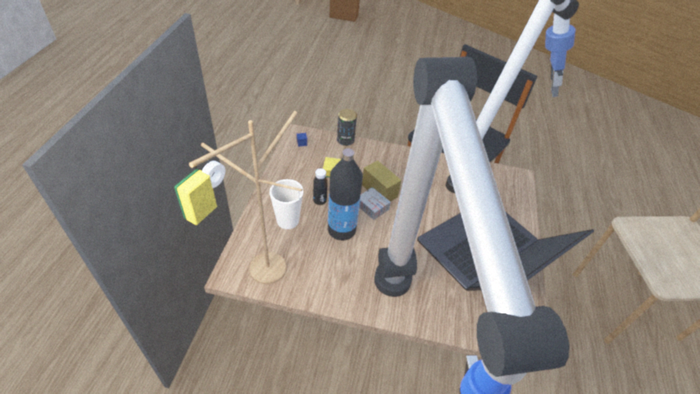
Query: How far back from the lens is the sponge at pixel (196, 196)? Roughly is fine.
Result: 0.8m
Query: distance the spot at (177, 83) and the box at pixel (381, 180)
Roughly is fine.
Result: 0.7m
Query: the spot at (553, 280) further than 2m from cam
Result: yes
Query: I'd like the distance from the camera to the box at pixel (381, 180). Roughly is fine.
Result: 1.4m
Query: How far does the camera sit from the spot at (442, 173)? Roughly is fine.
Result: 1.6m
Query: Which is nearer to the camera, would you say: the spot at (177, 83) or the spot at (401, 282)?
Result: the spot at (401, 282)
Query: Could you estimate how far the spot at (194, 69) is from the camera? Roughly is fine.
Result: 1.6m
